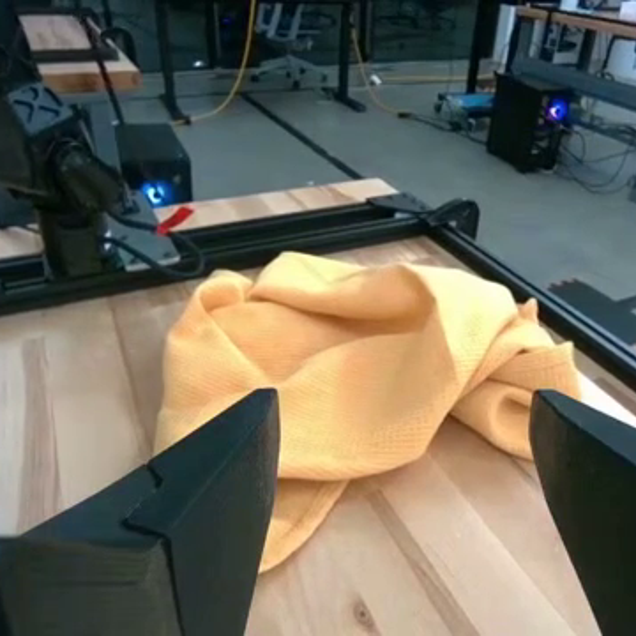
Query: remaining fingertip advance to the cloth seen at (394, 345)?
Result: 293 mm ahead.
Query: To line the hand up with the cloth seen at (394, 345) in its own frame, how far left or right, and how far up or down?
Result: The gripper should go 10 mm right and 113 mm down.
